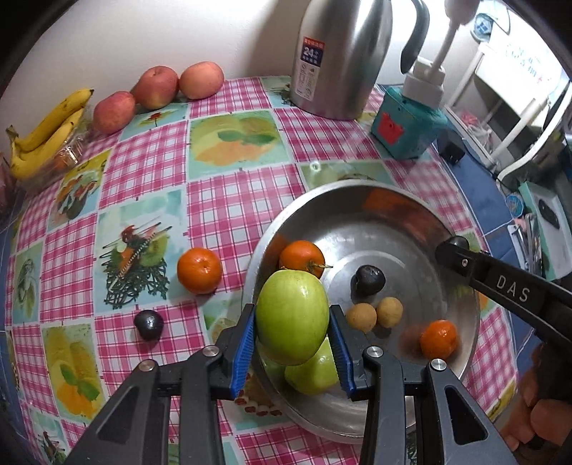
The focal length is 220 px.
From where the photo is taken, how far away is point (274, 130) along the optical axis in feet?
0.817

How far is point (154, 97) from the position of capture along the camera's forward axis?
9.07 inches

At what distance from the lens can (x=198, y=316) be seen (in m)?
0.166

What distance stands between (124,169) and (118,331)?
0.194 m

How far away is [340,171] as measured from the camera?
0.772 feet

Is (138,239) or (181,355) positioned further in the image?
(138,239)

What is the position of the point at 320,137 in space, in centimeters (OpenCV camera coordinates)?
(4.0, -14.8, 25.5)

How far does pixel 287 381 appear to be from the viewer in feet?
0.441

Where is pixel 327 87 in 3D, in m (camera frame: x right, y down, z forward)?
(0.050, -0.220, 0.231)

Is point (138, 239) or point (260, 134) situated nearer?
point (138, 239)

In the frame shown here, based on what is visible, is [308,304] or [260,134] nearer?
[308,304]

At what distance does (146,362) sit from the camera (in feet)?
0.208

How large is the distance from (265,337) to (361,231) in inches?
5.89

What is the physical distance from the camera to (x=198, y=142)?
22.9 cm

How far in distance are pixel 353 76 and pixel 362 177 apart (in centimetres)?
14.6

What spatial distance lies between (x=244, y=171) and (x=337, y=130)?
14.7 centimetres

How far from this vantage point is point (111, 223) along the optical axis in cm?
18.2

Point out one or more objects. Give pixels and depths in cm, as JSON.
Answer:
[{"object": "green apple", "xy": [291, 317], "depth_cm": 9.7}, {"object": "dark fruit", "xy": [370, 280], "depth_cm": 17.3}, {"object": "dark plum", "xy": [149, 324], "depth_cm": 14.0}, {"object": "steel bowl", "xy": [461, 304], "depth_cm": 17.7}, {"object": "tangerine", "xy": [199, 271], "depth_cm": 15.1}, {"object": "teal box", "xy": [408, 125], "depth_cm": 20.8}]
